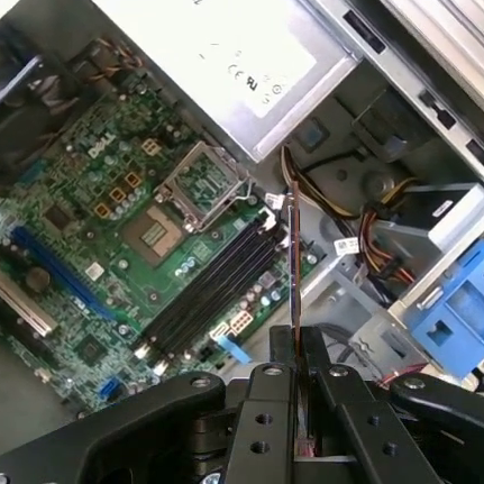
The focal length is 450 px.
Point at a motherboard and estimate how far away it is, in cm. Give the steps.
Pixel: (125, 267)
Edge pixels: (30, 366), (227, 154)
Apparent size = √((227 − 30)² + (366 − 154)²) = 289 px
Actual size ≈ 25.1 cm
Depth = focal length × actual size ÷ apparent size = 450 × 25.1 ÷ 289 = 39.1 cm
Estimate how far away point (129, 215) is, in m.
0.377
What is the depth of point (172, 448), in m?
0.101
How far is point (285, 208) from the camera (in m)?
0.384
